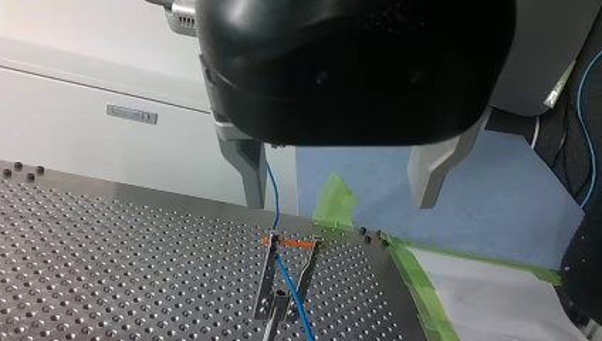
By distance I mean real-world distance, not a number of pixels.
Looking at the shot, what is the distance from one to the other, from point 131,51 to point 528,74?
109.9cm

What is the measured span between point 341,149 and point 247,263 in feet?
1.832

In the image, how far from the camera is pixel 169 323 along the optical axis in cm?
41.0

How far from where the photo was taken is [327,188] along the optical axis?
0.728 m

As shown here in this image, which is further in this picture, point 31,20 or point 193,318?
point 31,20

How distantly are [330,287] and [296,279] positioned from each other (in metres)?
0.044

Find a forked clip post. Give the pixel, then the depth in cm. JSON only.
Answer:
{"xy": [281, 303], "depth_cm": 28.7}

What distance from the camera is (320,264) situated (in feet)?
1.909

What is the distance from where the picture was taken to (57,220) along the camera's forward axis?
0.521 m

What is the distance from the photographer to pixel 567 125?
1.094 metres

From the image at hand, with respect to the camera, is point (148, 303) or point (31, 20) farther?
point (31, 20)

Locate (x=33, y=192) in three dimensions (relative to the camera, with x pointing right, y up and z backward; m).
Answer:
(-0.358, -0.011, -0.568)

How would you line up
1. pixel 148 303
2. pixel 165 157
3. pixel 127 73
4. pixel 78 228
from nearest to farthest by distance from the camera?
pixel 148 303
pixel 78 228
pixel 165 157
pixel 127 73

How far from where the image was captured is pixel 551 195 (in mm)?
1009

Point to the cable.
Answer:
(274, 188)

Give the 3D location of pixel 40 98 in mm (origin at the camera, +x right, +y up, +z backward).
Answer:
(-633, 203, -1032)

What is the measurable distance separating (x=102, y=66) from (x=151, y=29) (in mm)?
180

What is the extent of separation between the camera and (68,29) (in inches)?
48.34

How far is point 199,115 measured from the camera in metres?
1.087
